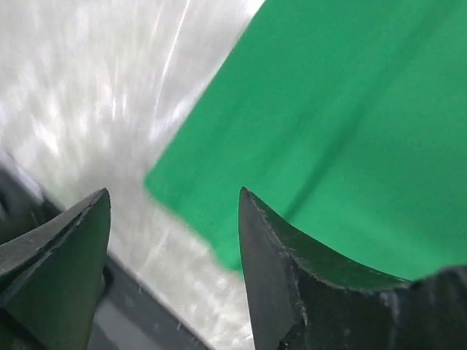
Question: What side-to-side motion aligns the claw with the green cloth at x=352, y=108 in inches? Positive means right.
Answer: 4.5

Question: How far should the end effector advance along its axis to be level with the green cloth in inches?
Answer: 4.3

